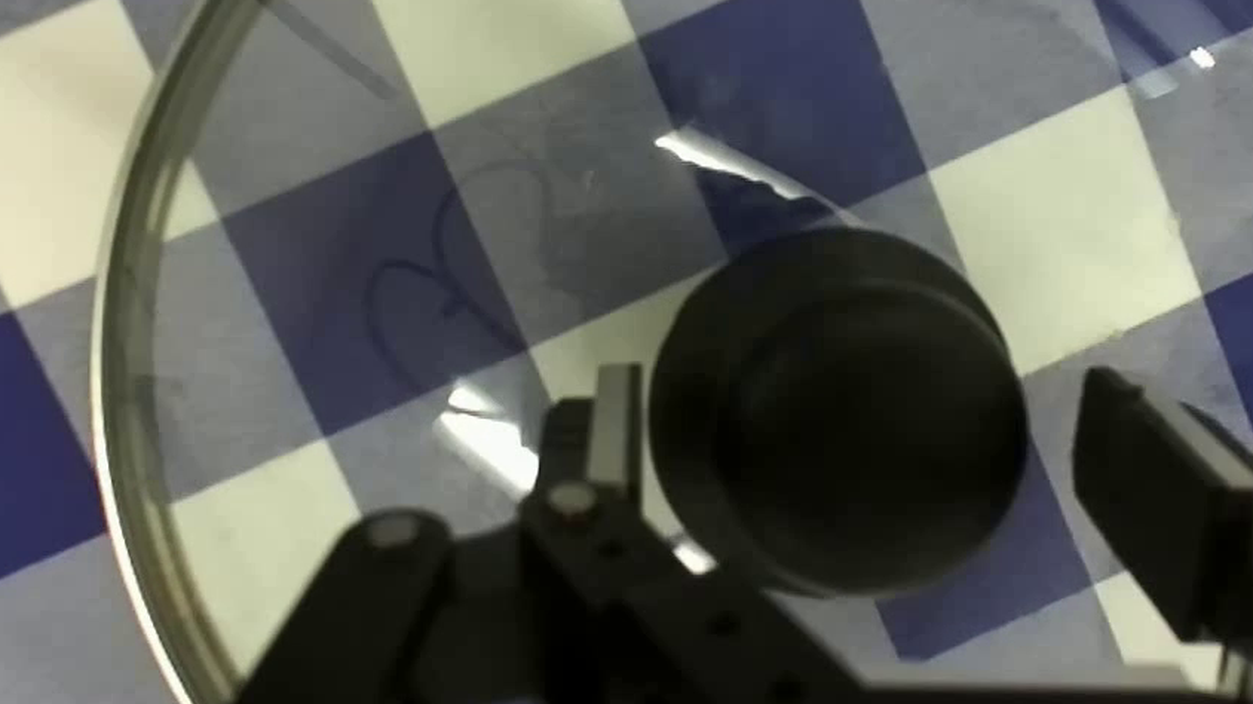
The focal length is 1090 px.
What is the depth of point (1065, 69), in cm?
20.6
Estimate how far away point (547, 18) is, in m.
0.197
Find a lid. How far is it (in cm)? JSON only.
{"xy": [648, 17], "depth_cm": 19.8}
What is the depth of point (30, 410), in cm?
20.1
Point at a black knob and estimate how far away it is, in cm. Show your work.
Position in the image: (839, 415)
Edges: (838, 229), (838, 593)
Size in pixels = 593 - 229 = 364 px
Actual size: about 5.7 cm
Distance = focal length * actual size / size in pixels = 1090 * 5.7 / 364 = 17.1 cm
